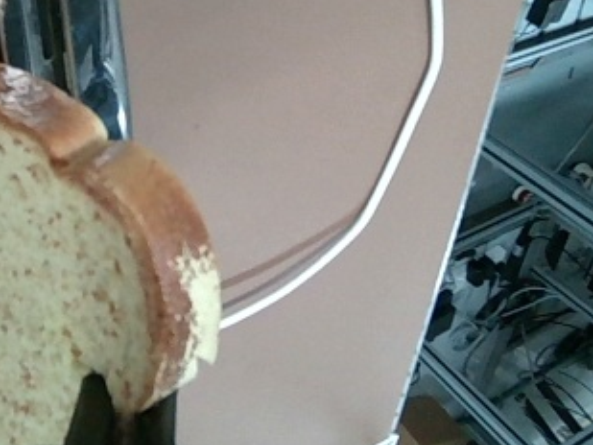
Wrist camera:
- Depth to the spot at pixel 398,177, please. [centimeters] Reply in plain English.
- Measured from the camera, the spot at pixel 398,177 is 62.7 centimetres away.
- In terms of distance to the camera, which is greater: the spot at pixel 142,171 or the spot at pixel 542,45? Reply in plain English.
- Looking at the spot at pixel 142,171 and the spot at pixel 542,45, the one further back is the spot at pixel 542,45.
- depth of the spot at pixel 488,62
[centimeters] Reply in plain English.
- The range from the camera to the spot at pixel 488,62 is 60.5 centimetres.
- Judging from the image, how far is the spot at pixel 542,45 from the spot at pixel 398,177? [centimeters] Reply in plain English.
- The estimated distance from the spot at pixel 398,177 to the spot at pixel 542,45 is 136.0 centimetres.
